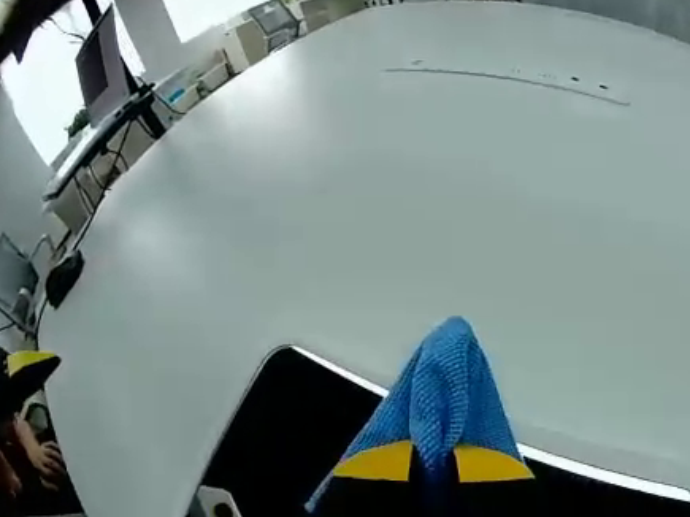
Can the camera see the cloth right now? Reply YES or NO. YES
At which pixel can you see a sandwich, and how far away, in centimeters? not in the image
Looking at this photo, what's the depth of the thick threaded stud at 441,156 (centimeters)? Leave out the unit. can't see any thick threaded stud
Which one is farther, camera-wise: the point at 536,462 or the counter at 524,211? counter at 524,211
